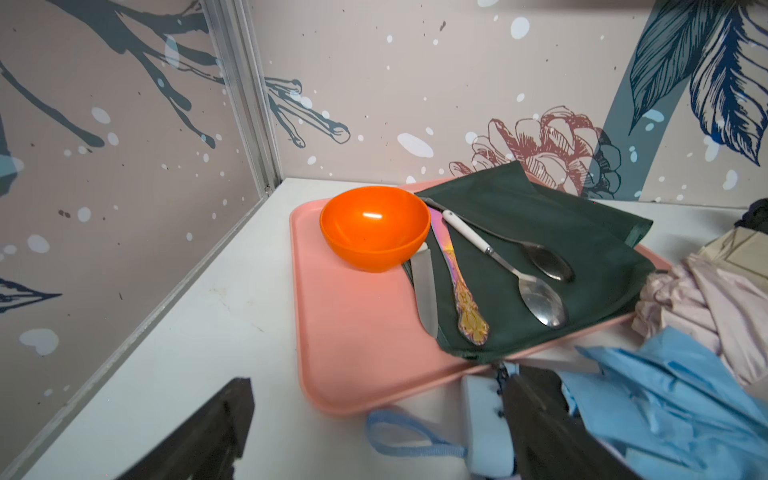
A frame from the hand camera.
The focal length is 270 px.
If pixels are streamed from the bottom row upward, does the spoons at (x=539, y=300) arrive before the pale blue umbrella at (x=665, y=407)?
No.

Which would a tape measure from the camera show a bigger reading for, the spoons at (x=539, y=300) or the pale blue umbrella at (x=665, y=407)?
The spoons.

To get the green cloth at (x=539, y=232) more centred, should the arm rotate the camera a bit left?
No.

